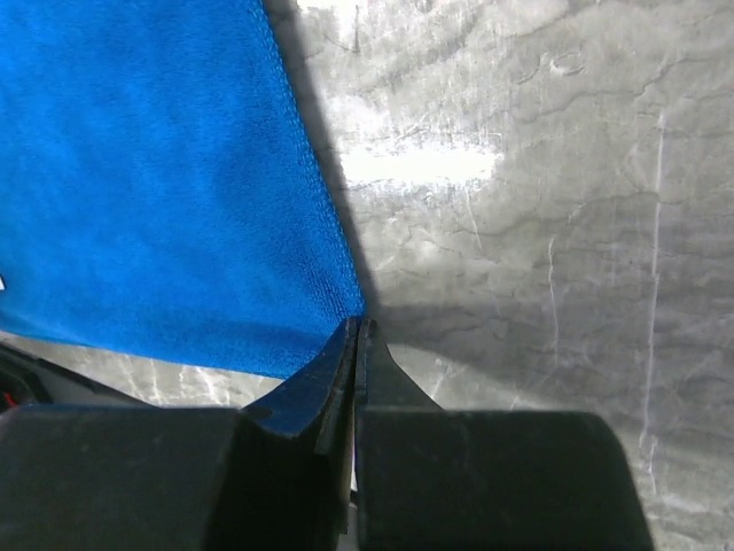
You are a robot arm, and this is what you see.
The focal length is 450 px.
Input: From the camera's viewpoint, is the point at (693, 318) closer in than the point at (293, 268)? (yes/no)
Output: yes
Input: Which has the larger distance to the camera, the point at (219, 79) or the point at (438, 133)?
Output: point at (219, 79)
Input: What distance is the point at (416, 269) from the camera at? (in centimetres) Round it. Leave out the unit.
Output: 14
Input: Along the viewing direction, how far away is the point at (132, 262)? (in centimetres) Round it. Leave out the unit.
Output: 21
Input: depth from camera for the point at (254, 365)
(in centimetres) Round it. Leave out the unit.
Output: 19
